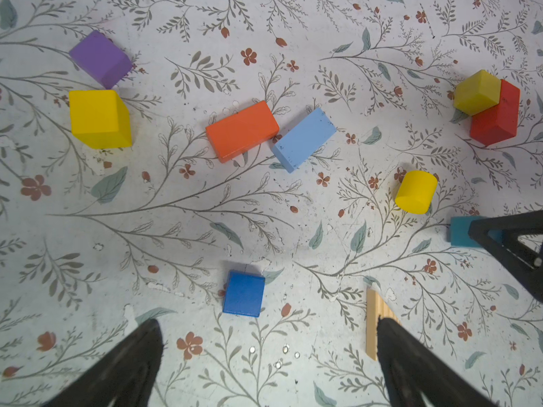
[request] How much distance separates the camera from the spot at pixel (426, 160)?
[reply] 0.261 metres
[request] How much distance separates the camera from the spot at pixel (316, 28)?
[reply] 0.249 metres
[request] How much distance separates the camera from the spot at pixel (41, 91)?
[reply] 0.182 metres
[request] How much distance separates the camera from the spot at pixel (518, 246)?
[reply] 0.213 metres
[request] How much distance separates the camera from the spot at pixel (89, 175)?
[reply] 0.183 metres
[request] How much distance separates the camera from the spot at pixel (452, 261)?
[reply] 0.252 metres
